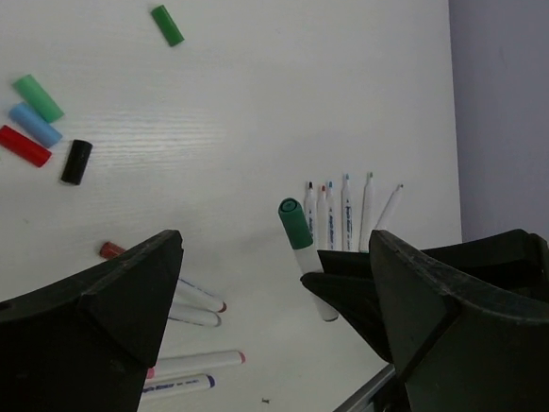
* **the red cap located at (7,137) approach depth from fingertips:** 8.7 cm
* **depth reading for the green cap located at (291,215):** 18.6 cm
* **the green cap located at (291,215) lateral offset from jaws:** right: 0.7 cm
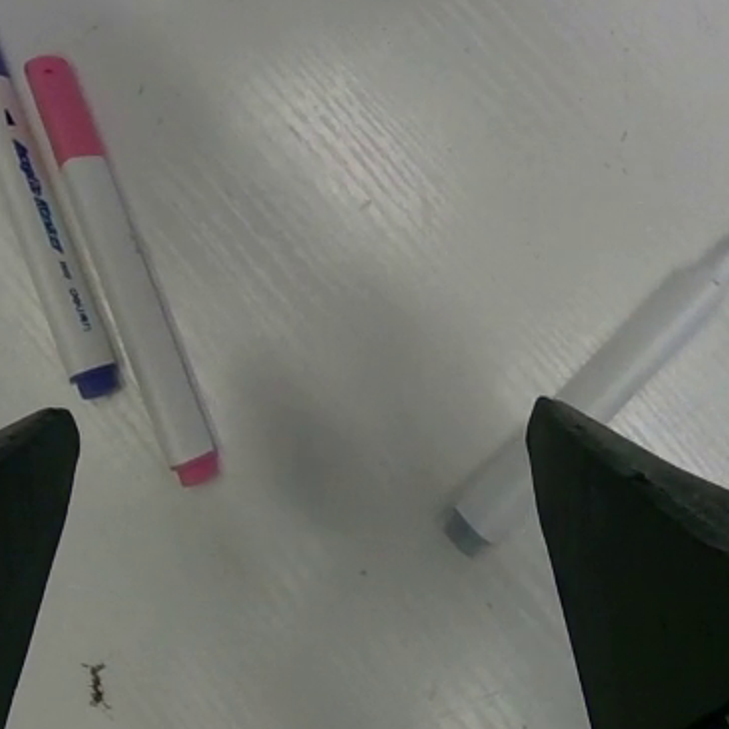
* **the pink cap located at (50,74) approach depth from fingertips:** 10.6 cm
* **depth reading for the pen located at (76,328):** 21.0 cm
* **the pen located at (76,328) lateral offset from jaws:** left: 6.1 cm
